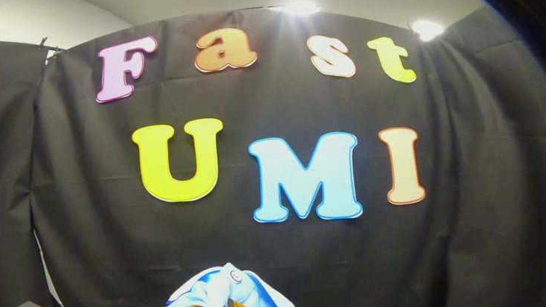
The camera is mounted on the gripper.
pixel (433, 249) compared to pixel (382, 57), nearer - pixel (433, 249)
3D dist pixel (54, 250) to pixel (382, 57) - 160 cm
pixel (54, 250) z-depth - 58 cm
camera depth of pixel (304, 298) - 71 cm
